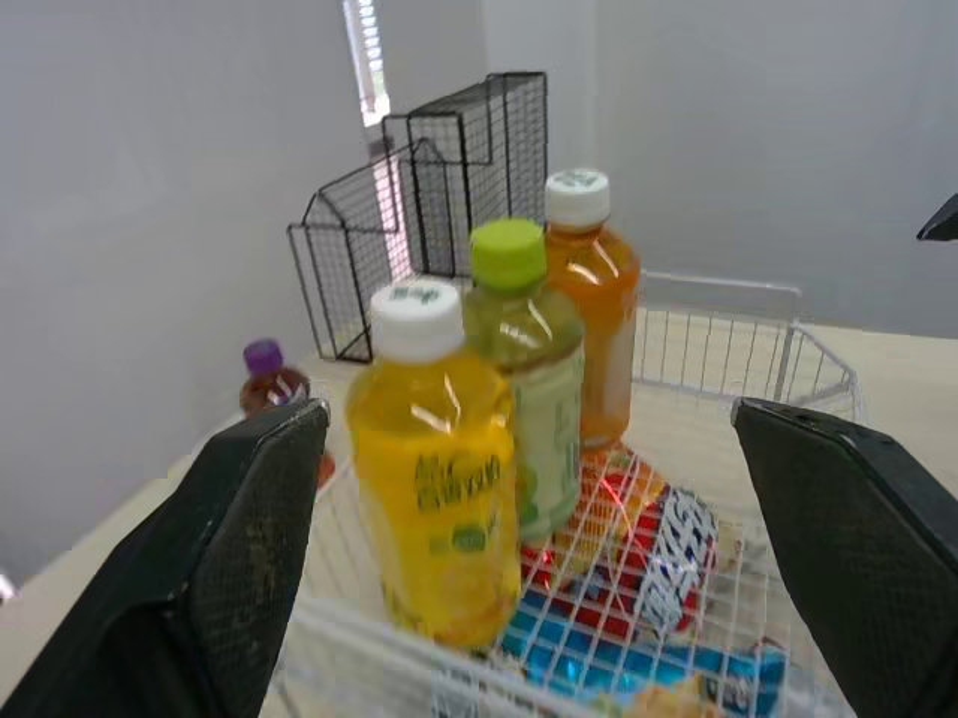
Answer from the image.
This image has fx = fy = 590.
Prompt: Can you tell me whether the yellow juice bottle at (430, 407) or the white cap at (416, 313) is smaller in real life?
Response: white cap

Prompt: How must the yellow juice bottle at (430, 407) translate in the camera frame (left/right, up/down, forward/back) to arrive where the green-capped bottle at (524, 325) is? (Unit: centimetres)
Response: 3.4 right / 2.9 up / 4.2 forward

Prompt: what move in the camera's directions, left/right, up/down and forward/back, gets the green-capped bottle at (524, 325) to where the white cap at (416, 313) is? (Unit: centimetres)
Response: 3.8 left / 0.1 up / 4.8 back

